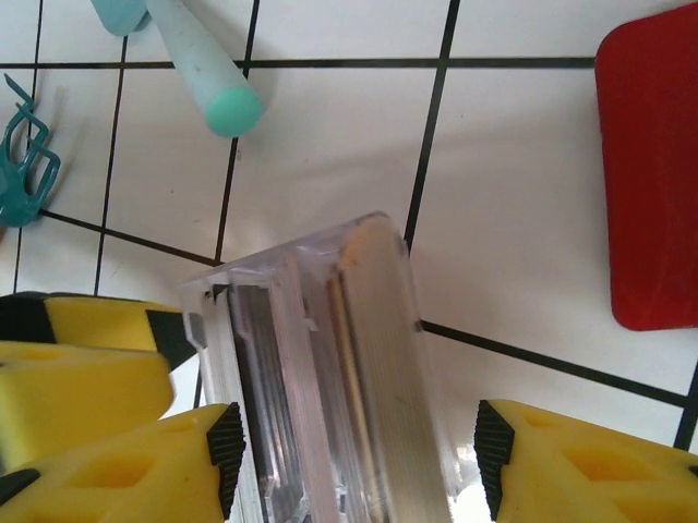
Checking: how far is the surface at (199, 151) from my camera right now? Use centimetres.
about 22.5 cm

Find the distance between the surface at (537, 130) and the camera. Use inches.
about 5.8 in

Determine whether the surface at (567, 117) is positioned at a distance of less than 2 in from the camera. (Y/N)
N

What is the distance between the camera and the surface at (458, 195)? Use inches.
about 6.3 in

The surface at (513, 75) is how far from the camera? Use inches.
about 5.9 in

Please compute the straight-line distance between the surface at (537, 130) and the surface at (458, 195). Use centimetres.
about 3.4 cm

